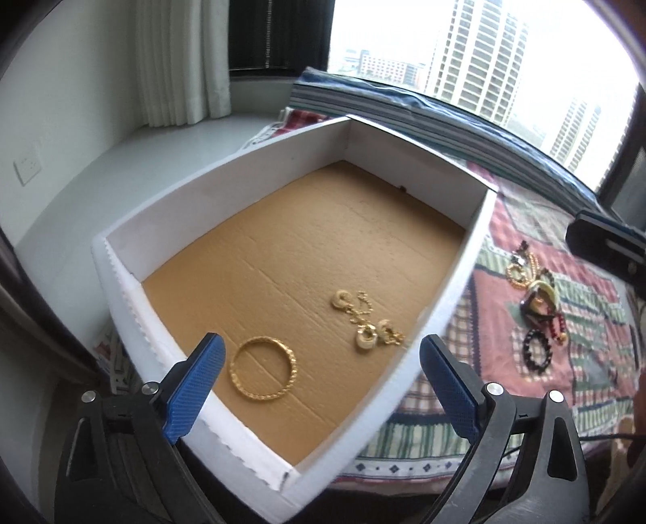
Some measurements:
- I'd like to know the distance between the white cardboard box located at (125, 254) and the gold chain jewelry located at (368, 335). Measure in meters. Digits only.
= 0.302
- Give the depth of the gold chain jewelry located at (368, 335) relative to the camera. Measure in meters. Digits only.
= 0.263
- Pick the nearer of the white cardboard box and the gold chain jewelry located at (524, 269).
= white cardboard box
